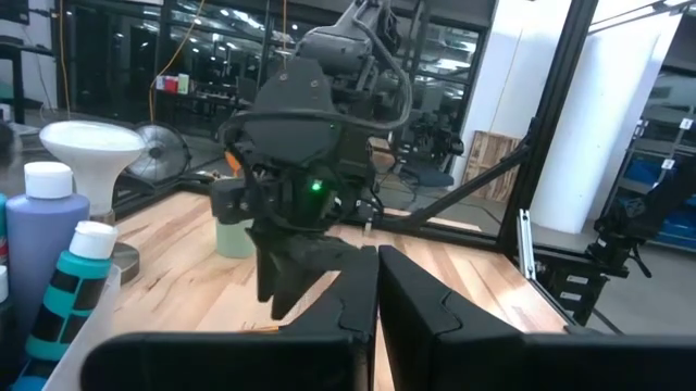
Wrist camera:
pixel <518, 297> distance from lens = 0.58 m
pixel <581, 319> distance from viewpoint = 0.79 m
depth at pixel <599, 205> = 3.91 m
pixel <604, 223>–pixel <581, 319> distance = 0.23 m
